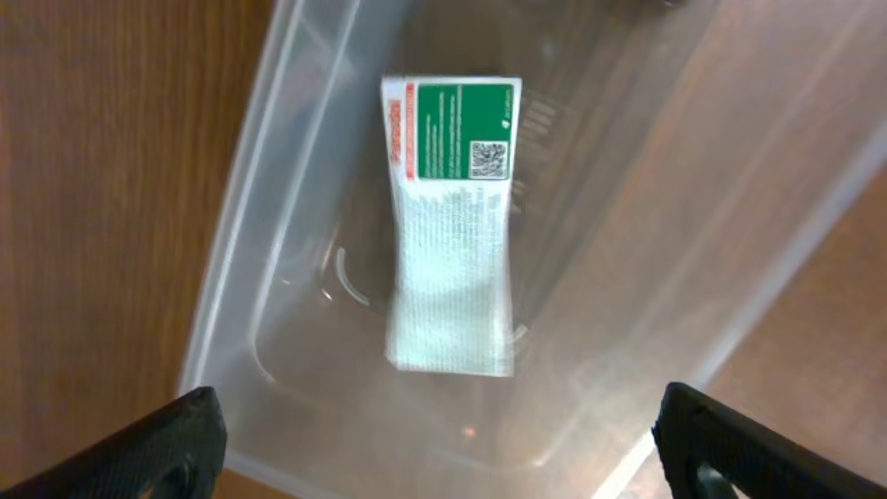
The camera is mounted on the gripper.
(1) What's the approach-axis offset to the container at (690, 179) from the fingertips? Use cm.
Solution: 12.1cm
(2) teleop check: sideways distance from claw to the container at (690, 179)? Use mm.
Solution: right 109mm
